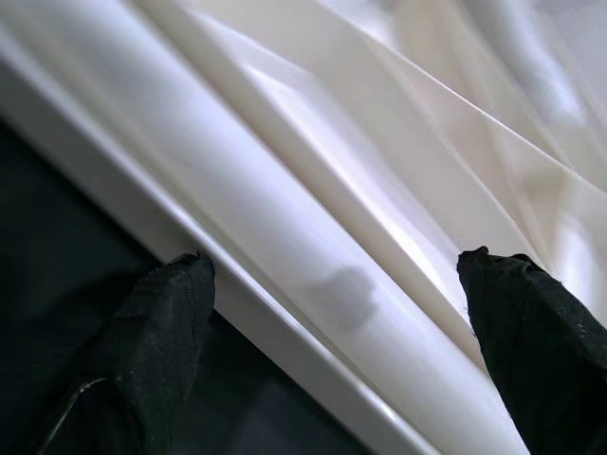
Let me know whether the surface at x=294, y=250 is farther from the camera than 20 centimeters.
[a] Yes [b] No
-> b
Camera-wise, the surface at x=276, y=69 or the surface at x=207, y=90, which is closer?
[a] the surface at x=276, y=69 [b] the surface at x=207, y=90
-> b
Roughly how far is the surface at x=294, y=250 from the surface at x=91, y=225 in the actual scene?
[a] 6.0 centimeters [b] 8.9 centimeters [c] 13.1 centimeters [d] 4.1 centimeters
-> a
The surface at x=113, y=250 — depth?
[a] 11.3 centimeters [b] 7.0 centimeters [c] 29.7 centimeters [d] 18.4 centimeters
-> a
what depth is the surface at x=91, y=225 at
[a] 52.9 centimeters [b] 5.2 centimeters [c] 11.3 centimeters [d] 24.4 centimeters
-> c
